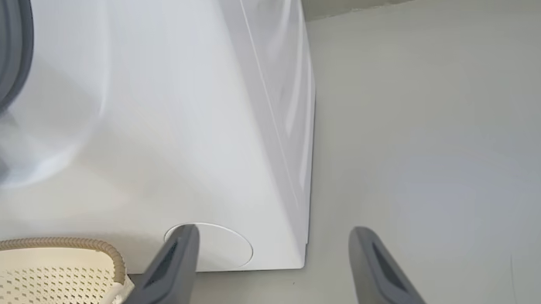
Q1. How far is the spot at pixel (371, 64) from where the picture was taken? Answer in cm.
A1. 77.7 cm

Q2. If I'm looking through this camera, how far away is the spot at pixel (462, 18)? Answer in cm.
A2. 81.3 cm

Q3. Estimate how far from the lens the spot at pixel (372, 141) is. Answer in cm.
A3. 62.4 cm

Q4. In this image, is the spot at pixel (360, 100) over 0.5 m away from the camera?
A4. yes

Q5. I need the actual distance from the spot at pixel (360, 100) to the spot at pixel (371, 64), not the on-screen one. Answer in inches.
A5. 4.5 in

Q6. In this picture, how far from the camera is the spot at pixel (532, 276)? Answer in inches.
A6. 16.2 in

